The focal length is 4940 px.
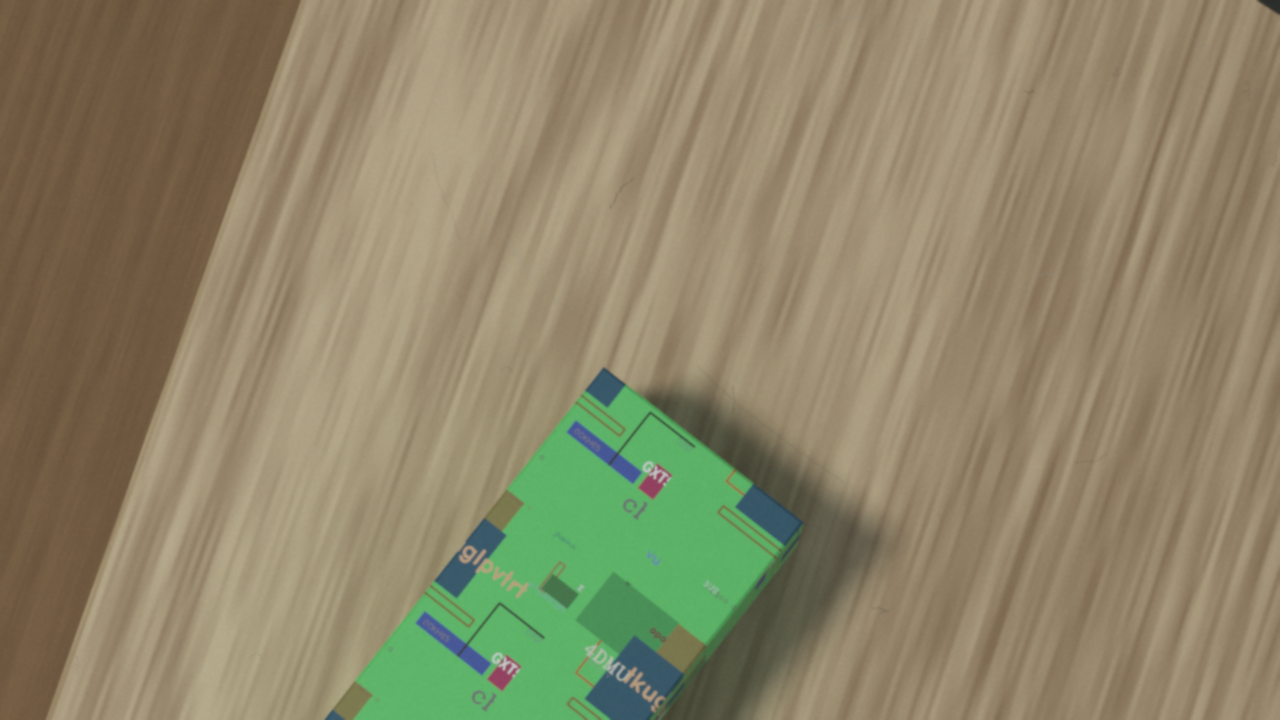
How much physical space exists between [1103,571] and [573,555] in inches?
6.76

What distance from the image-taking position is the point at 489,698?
1404 millimetres

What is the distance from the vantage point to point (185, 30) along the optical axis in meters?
2.194

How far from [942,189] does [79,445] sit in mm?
760

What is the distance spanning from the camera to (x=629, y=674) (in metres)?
1.405

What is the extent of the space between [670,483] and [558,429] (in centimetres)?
3.6

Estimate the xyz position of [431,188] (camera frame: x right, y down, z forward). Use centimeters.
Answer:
(-6.3, -5.2, 149.4)

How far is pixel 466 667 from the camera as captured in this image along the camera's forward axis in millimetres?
1405

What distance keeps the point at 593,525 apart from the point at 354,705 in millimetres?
85

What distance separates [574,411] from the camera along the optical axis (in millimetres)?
1415

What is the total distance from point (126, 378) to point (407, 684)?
31.06 inches

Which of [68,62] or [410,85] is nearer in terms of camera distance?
[410,85]

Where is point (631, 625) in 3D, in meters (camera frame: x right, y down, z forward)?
(-0.002, 0.076, 1.407)

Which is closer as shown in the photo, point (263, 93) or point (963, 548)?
point (963, 548)

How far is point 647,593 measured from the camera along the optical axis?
1408 mm

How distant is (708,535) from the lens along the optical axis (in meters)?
1.410

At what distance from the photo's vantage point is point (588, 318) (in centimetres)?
148.8

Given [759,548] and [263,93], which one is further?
[263,93]

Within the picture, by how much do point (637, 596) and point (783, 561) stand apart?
0.076m

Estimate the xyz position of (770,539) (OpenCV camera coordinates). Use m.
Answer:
(0.037, 0.051, 1.410)

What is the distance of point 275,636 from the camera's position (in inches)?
58.09
